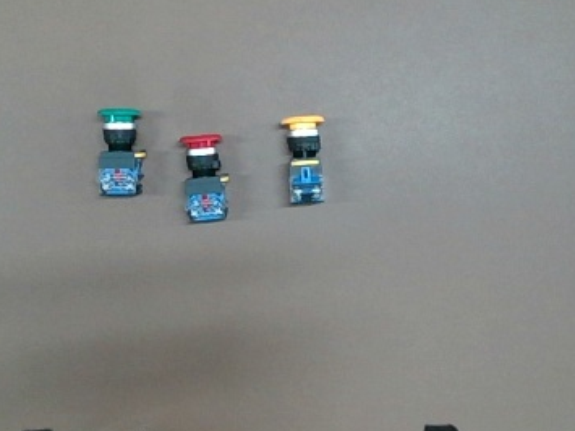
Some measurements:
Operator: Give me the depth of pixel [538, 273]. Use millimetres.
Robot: The depth is 594 millimetres.
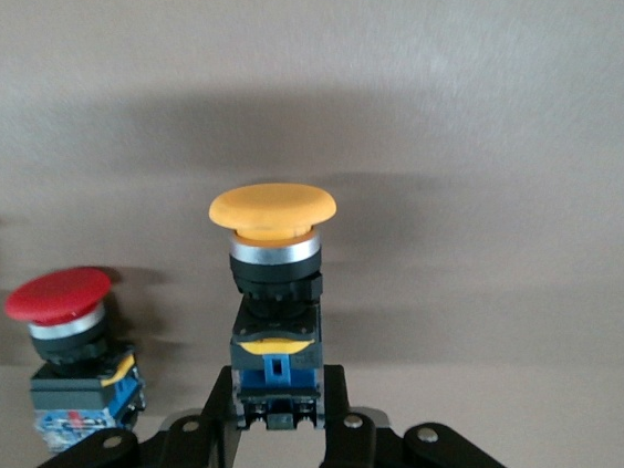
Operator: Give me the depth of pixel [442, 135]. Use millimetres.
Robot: The depth is 170 millimetres.
